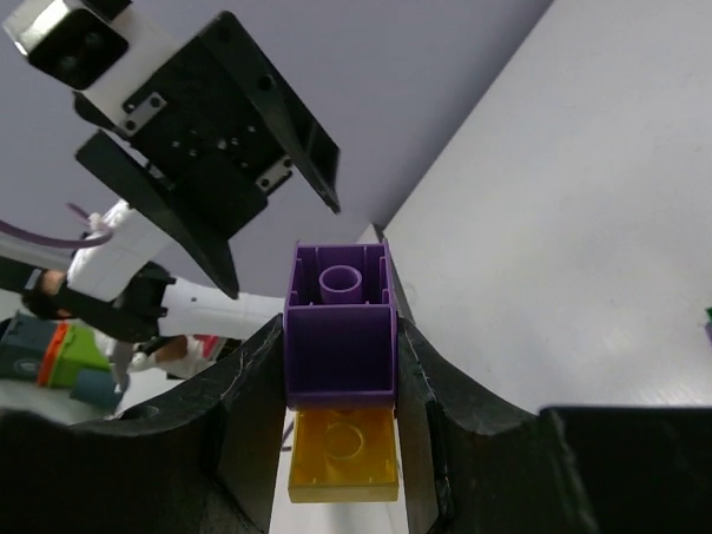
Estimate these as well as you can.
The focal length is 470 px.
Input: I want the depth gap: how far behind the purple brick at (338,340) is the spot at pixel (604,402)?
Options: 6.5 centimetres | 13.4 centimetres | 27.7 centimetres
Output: 27.7 centimetres
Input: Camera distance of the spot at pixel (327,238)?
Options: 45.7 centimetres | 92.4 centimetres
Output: 92.4 centimetres
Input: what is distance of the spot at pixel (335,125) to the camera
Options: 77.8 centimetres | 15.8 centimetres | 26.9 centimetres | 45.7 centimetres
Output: 77.8 centimetres
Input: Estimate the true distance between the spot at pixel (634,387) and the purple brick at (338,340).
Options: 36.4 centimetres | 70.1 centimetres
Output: 36.4 centimetres
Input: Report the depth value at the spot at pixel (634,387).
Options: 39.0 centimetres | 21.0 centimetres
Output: 39.0 centimetres
